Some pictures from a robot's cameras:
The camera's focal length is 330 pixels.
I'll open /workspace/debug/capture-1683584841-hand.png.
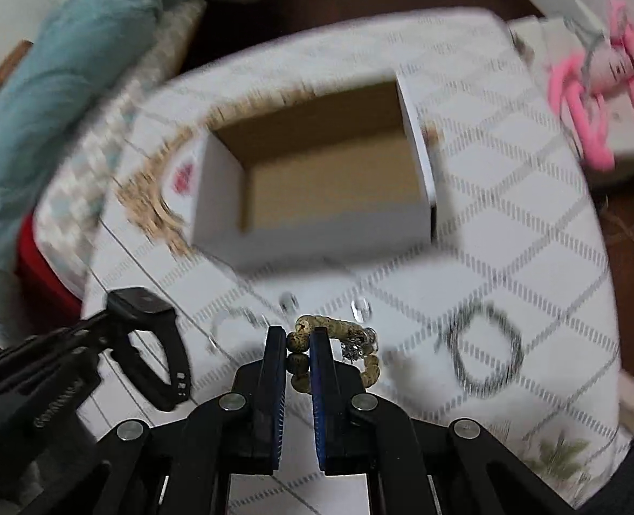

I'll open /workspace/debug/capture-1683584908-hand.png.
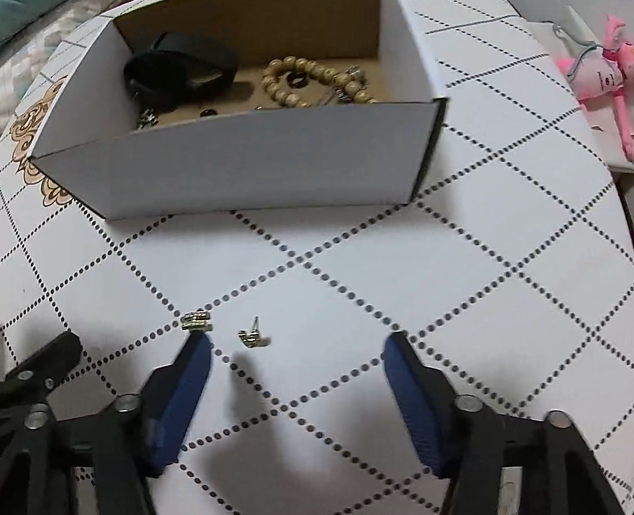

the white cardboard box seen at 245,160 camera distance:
12.2 centimeters
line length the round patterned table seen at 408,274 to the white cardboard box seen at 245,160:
8.5 centimeters
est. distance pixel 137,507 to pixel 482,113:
23.3 centimeters
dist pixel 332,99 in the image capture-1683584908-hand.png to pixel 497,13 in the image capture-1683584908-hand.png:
21.5 centimeters
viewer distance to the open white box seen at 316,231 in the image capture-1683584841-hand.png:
22.6 centimeters
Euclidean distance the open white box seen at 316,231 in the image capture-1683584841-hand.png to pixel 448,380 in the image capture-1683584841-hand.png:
14.3 centimeters
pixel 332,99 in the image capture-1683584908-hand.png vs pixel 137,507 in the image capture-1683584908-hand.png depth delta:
13.9 centimeters
